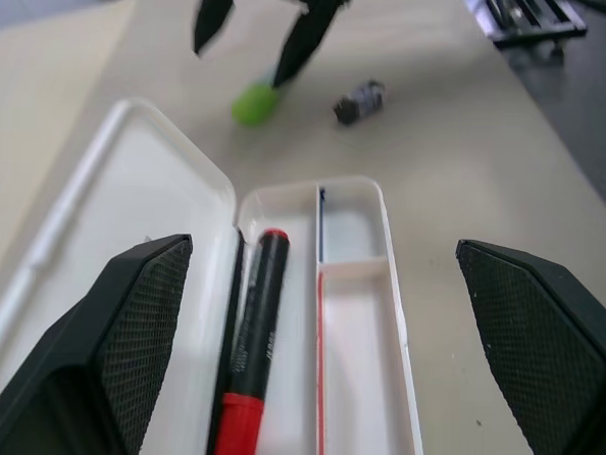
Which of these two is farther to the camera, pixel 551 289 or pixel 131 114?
pixel 131 114

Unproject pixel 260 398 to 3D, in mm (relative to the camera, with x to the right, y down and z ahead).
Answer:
(-19, 77, 181)

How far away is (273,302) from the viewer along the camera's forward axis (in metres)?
0.21

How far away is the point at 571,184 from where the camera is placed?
22.8 cm

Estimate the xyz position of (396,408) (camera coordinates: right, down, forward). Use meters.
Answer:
(0.040, 0.078, 0.173)

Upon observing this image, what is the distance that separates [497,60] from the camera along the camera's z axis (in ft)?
1.02

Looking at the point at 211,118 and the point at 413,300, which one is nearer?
the point at 413,300

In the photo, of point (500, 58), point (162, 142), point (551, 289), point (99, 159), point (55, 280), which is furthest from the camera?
point (500, 58)

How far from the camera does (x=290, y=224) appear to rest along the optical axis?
25.1cm

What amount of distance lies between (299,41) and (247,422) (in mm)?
248

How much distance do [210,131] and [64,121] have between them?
18.3 centimetres

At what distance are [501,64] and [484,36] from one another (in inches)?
1.80

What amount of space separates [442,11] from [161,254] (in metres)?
0.40

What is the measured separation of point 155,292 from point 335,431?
0.415ft

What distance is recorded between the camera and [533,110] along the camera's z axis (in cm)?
27.0

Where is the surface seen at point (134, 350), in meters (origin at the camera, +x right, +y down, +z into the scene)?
(-0.029, 0.021, 0.068)

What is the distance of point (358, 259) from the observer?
20.9cm

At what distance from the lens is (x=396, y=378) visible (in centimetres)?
18.0

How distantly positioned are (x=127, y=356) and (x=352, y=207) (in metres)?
0.19

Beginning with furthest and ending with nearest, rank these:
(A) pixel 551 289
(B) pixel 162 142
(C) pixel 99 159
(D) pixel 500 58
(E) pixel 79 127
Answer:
(E) pixel 79 127, (D) pixel 500 58, (B) pixel 162 142, (C) pixel 99 159, (A) pixel 551 289

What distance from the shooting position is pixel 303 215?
25.2 centimetres

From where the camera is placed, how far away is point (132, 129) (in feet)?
0.64

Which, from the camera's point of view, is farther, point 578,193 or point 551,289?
point 578,193
